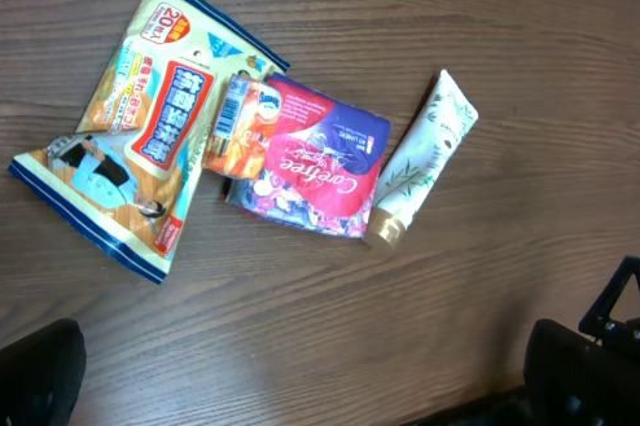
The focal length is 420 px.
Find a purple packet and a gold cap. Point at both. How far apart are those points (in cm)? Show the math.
Purple packet: at (315, 157), depth ≈ 36.8 cm
Gold cap: at (386, 229), depth ≈ 41.6 cm
Offset across the image ≈ 9.9 cm
Depth offset = 41.6 − 36.8 = 4.8 cm
Total distance = √(offset across the image² + depth offset²) = √(9.9² + 4.8²) = 11.0 cm
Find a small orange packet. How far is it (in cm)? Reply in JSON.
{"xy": [237, 126], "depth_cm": 31.3}
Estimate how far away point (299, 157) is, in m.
0.363
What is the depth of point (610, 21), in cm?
61.1
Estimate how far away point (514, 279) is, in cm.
55.9
